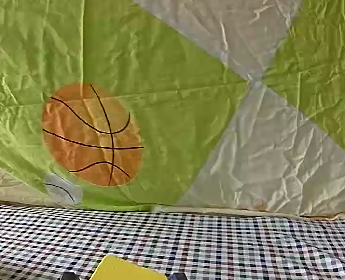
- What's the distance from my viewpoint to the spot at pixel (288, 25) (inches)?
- The depth is 15.7 inches.
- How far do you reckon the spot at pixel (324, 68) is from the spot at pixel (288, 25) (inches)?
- Straight line: 3.2 inches.
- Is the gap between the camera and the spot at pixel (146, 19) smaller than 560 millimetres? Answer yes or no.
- yes
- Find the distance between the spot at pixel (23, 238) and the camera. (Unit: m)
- The depth is 0.356 metres.
